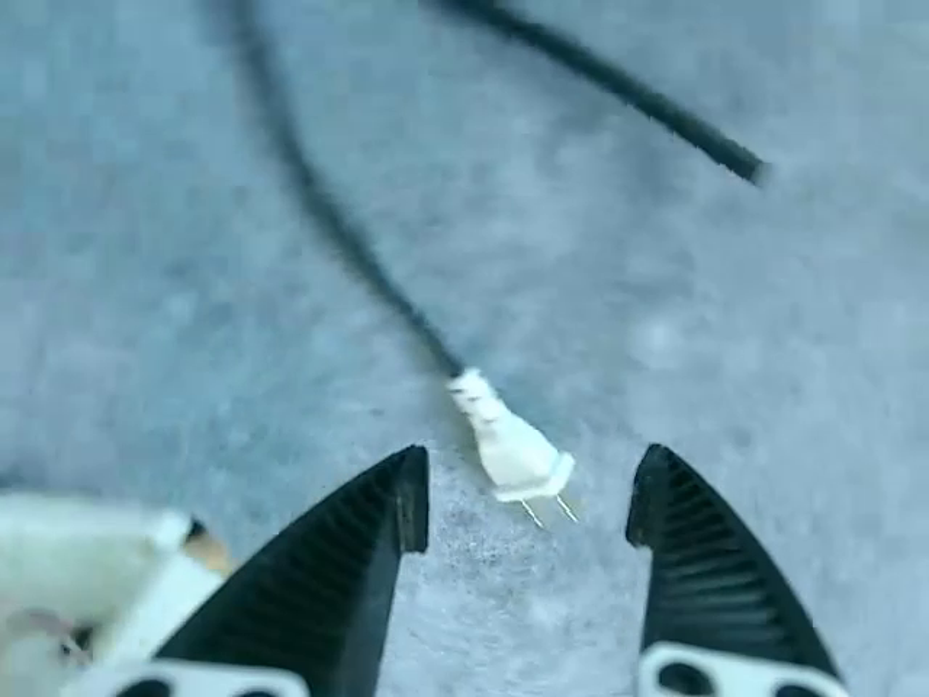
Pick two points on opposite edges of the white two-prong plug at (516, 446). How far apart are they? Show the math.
True size ≈ 2.0 cm
Edge pixels: (489, 476), (533, 428)
Size in the image = √((533 - 489)² + (476 - 428)²) = 65 px
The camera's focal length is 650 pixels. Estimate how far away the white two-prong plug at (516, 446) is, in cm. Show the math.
Distance from the camera = focal length × true size / size in the image = 650 × 2.0 / 65 = 20.0 cm
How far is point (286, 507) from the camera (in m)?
0.19
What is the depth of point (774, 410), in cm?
18.4
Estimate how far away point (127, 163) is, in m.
0.15
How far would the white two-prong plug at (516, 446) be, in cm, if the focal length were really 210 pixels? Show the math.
Distance from the camera = focal length × true size / size in the image = 210 × 2.0 / 65 = 6.5 cm
